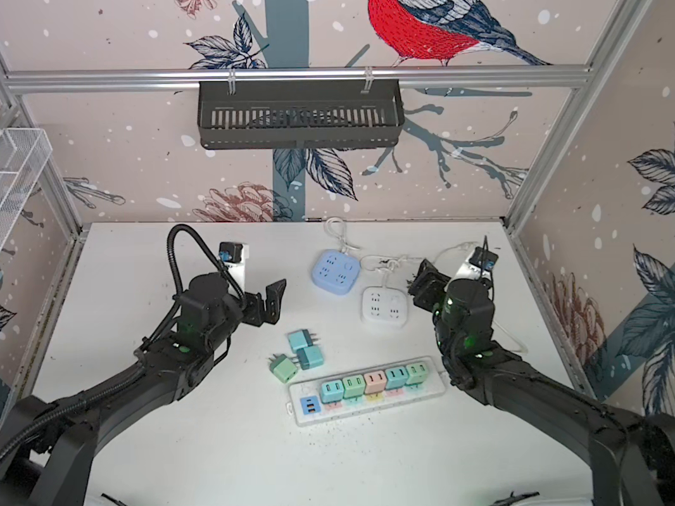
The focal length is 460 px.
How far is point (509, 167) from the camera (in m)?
1.150
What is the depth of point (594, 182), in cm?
94.7
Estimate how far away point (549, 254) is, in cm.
110.8
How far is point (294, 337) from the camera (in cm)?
99.9
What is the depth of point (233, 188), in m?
1.198
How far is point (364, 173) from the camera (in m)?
1.168
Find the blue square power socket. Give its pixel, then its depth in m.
(333, 270), 1.089 m
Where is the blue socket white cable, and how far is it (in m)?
(343, 244), 1.165 m
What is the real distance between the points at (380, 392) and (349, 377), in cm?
7.5
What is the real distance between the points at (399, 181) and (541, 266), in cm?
41.2
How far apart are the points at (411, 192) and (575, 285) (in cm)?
43.3
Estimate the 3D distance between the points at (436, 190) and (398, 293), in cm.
33.3
